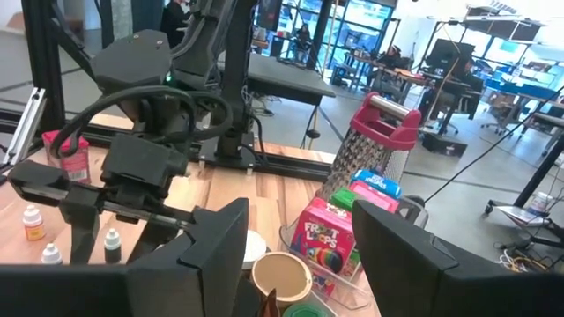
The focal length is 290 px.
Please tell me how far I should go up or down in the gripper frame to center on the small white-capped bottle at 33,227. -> Move 0.150 m down.
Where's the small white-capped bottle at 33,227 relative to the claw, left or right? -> Confirmed: left.
